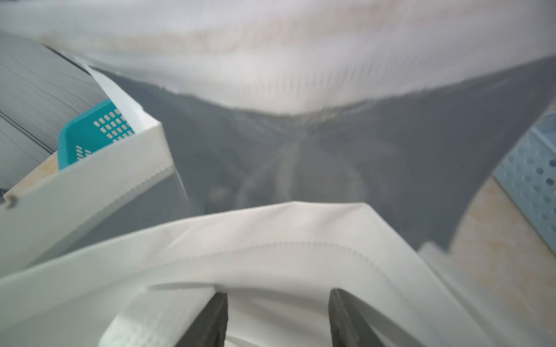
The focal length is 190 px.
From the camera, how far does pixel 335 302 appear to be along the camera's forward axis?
8.6 cm

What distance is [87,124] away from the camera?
40.3cm

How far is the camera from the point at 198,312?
87 millimetres

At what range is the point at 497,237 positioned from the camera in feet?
1.048

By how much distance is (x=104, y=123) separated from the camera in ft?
1.366

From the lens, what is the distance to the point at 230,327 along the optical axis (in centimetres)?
12.2

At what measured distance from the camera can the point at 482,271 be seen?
338mm

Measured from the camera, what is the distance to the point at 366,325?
69mm
